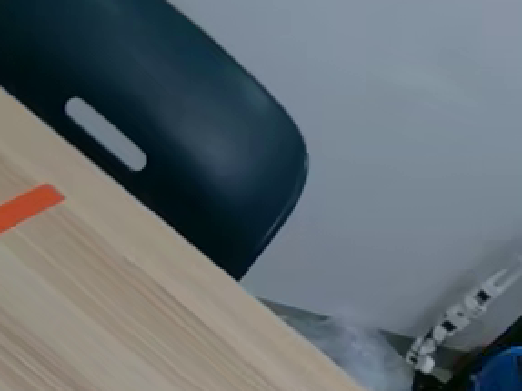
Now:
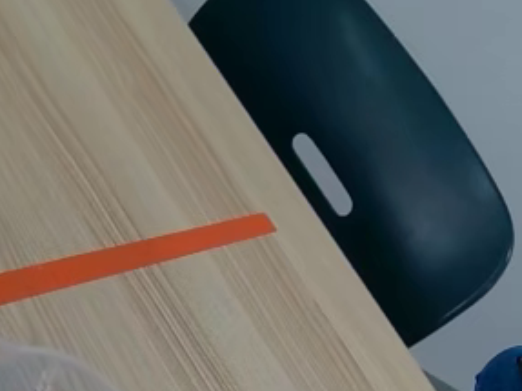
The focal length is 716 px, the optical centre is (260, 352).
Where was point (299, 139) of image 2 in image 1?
[72, 104]
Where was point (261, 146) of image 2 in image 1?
[27, 119]
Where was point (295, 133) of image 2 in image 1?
[67, 99]
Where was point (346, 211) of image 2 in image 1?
[141, 165]
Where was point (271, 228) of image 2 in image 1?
[60, 197]
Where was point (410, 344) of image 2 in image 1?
[239, 278]
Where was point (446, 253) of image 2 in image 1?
[247, 178]
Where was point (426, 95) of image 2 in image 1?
[183, 28]
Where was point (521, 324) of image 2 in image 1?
[353, 234]
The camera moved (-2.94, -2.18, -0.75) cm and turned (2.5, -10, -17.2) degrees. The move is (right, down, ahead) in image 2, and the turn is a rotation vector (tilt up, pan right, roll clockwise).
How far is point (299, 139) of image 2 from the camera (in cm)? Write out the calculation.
Same point in image 1: (72, 104)
Lens distortion: small
With the camera's turn undone = (72, 104) rotated by (-2.5, 10, 17.2) degrees = (274, 118)
Parallax in x = 274 - 299 = -25 px
Pixels from centre = 274 - 260 = 14 px
Depth = (focal length * move right - pixels from centre * move ahead) / parallax = (716 * (-2.94) - 14 * (-0.75)) / (-25) = (-2105.04 - (-10.5)) / (-25) = -2094.54 / (-25) = 83.8 cm
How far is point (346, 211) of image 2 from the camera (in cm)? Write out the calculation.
Same point in image 1: (141, 165)
Lens distortion: small
With the camera's turn undone = (141, 165) rotated by (-2.5, 10, 17.2) degrees = (321, 191)
Parallax in x = 321 - 346 = -25 px
Pixels from centre = 321 - 260 = 61 px
Depth = (focal length * move right - pixels from centre * move ahead) / parallax = (716 * (-2.94) - 61 * (-0.75)) / (-25) = (-2105.04 - (-45.75)) / (-25) = -2059.29 / (-25) = 82.4 cm
